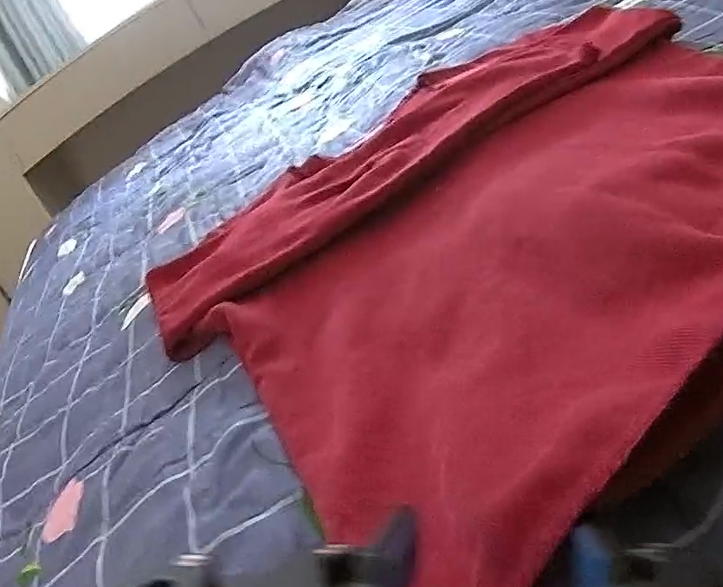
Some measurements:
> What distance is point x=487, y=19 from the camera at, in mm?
About 823 mm
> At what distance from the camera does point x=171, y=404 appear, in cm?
About 40.3 cm
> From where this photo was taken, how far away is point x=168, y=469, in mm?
About 340 mm
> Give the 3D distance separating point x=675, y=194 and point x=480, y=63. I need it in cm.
About 41.1 cm
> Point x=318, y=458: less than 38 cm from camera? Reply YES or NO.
YES
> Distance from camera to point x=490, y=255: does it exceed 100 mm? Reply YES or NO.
YES
